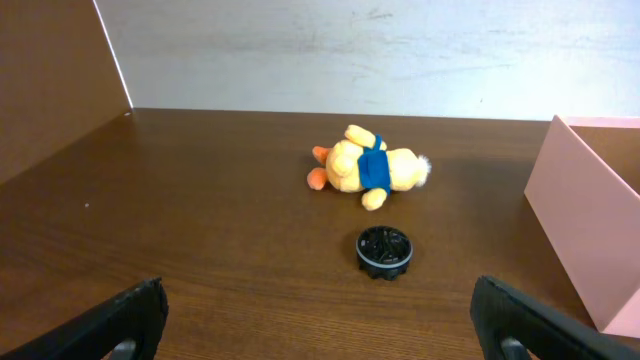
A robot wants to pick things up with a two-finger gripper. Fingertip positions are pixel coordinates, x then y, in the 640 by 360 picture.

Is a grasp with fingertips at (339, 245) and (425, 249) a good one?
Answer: Yes

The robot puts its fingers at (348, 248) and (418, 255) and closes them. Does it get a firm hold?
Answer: Yes

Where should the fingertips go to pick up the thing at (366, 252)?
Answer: [[345, 251], [422, 262]]

